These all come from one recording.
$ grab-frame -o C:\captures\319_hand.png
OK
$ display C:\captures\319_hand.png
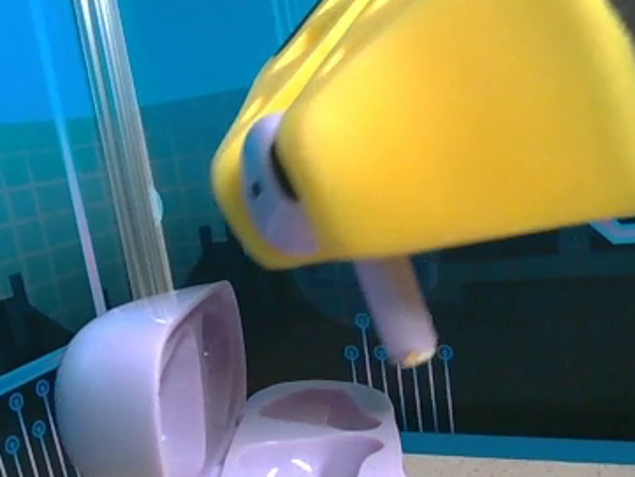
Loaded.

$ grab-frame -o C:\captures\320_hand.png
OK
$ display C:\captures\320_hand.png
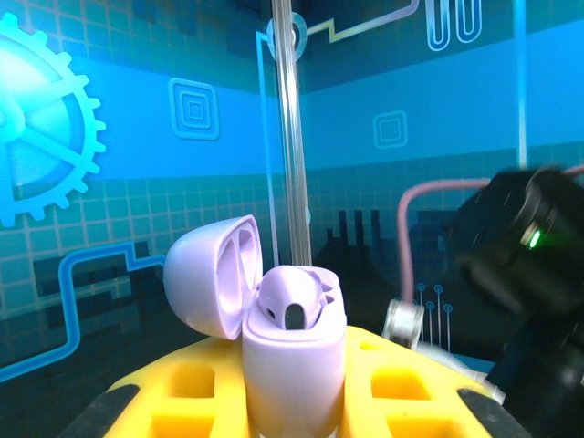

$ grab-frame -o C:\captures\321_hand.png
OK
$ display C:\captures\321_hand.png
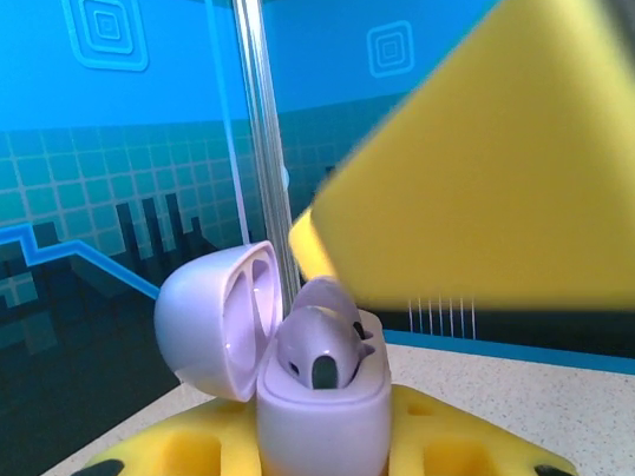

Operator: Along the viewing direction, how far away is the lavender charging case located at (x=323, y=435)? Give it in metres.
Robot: 0.059 metres
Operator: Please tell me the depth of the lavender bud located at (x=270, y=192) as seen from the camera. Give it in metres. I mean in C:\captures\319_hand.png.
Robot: 0.071 metres
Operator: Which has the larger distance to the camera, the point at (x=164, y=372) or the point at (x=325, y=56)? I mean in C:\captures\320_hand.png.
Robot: the point at (x=325, y=56)
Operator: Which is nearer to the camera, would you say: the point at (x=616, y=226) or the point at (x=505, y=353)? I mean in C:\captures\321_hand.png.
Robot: the point at (x=616, y=226)
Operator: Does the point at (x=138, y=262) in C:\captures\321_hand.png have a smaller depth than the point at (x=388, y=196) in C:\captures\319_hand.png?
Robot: no
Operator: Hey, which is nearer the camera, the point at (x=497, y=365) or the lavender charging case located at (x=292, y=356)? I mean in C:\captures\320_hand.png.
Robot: the lavender charging case located at (x=292, y=356)
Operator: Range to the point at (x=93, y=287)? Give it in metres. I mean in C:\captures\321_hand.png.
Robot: 0.605 metres
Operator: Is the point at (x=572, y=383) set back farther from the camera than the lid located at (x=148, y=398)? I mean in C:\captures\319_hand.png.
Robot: yes
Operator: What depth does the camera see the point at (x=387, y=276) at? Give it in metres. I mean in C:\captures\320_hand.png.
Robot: 0.815 metres
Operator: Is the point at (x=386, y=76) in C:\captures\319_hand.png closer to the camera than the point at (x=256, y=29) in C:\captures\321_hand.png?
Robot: yes
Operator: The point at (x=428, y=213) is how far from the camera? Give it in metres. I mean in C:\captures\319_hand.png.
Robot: 0.068 metres
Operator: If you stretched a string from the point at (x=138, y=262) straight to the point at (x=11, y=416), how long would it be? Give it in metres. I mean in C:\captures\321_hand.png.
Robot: 0.240 metres
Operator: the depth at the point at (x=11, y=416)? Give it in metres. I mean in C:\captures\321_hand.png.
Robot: 0.518 metres
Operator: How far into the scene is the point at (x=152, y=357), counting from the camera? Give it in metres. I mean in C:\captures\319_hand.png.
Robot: 0.066 metres
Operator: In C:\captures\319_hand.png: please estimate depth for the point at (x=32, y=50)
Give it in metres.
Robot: 0.748 metres
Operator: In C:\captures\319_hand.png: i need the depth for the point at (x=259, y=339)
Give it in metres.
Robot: 0.842 metres
